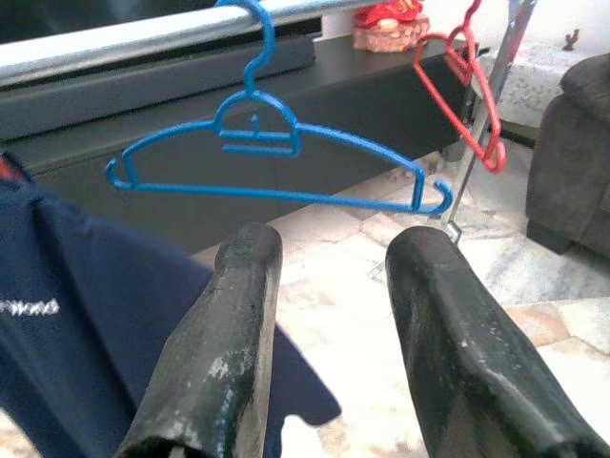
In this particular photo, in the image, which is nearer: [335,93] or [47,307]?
[47,307]

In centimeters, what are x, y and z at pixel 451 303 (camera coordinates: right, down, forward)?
(2.5, 1.2, 6.6)

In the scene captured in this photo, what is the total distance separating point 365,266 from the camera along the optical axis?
116.5 cm

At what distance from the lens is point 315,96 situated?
2.919 feet

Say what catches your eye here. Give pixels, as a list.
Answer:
- blue hanger (268, 162)

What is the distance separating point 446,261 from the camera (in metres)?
0.077

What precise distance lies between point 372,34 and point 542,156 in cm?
59.2

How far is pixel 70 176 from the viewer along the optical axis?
0.693 meters

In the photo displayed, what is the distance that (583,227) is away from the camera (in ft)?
3.393

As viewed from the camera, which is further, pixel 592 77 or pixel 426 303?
pixel 592 77

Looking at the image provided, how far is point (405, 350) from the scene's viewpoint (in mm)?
88

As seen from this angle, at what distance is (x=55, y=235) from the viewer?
0.221 metres

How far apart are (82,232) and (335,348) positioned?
2.644 ft

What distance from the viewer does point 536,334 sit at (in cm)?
94.5

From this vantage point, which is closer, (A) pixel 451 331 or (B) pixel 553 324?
(A) pixel 451 331

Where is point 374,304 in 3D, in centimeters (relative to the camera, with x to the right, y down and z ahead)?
(19.0, 20.0, 104.6)

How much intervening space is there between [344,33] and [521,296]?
3.256 feet

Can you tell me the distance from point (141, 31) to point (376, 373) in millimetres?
830
